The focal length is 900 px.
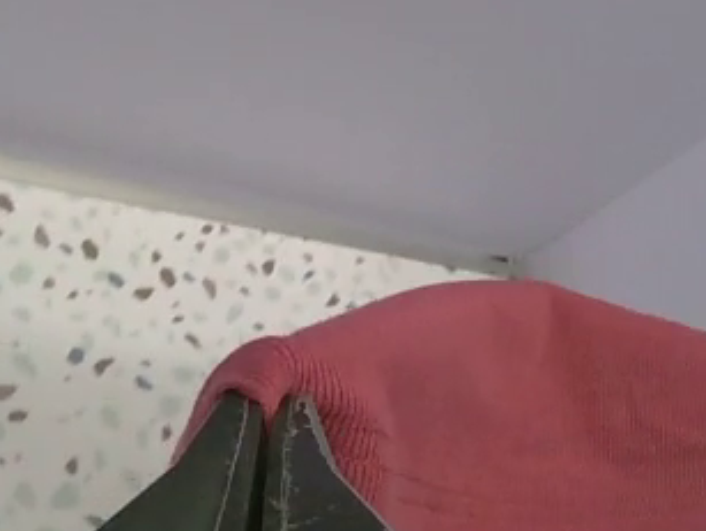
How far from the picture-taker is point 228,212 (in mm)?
845

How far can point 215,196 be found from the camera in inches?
33.08

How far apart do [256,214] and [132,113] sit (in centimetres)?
18.1

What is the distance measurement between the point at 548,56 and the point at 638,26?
7.8 centimetres

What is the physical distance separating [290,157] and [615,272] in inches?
16.25

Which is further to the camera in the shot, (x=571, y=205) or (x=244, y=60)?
(x=571, y=205)

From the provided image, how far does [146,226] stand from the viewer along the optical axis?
2.547 feet

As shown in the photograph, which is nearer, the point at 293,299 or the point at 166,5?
the point at 166,5

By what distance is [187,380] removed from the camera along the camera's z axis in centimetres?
72.2

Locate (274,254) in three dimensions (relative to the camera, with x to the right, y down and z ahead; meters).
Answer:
(-0.075, -0.011, 0.854)

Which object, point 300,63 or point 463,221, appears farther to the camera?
point 463,221

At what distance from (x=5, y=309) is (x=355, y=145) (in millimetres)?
344

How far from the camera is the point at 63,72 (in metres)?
0.672

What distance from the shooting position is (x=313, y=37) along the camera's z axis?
69.5 centimetres

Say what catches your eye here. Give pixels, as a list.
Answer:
- red cloth [603,437]

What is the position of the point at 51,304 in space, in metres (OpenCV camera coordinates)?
(-0.232, 0.030, 0.681)

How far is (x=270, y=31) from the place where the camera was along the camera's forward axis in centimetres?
68.0

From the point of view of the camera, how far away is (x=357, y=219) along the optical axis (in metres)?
0.939
